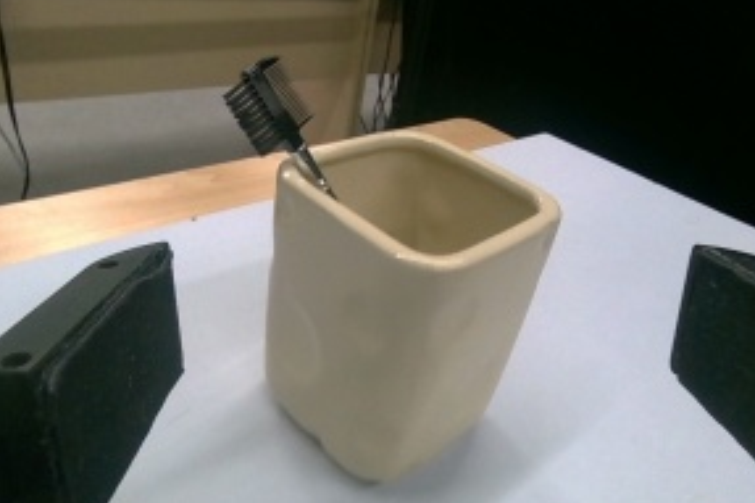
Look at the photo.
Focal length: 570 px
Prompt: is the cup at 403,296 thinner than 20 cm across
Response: yes

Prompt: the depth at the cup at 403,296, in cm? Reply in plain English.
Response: 16.7 cm, roughly.

